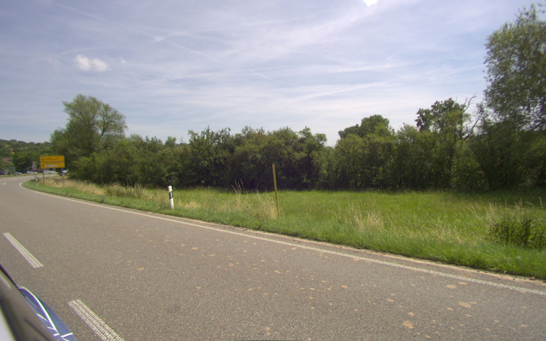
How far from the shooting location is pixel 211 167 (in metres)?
30.4

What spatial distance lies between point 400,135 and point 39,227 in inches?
933

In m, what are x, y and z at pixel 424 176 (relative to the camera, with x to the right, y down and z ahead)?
(12.44, 0.55, 22.69)

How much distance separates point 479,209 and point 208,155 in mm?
25502

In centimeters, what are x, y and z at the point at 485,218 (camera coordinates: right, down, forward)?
(825, 182, 1081)

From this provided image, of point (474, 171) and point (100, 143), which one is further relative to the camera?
point (100, 143)

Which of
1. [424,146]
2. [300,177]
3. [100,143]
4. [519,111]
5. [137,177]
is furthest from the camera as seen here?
[100,143]

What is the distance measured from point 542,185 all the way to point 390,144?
1129 cm

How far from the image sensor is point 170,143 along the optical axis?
3586 centimetres

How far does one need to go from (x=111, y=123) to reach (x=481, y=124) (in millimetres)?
57789

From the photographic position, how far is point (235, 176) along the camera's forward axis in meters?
28.8

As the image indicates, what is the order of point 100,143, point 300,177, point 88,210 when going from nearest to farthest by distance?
point 88,210
point 300,177
point 100,143

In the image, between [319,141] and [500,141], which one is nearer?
[500,141]

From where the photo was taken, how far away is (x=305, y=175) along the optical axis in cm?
2695

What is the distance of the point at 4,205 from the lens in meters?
14.2

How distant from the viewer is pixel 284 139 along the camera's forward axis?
27.0 meters

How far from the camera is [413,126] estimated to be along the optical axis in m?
23.4

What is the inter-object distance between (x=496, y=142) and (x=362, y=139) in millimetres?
10930

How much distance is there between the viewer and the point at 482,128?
2108 centimetres

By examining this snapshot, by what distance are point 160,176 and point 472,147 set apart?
3058 cm

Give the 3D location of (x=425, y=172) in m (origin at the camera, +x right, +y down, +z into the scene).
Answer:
(11.90, 0.22, 21.58)

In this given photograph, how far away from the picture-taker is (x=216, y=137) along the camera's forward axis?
32.9 meters

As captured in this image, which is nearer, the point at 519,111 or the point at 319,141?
the point at 519,111
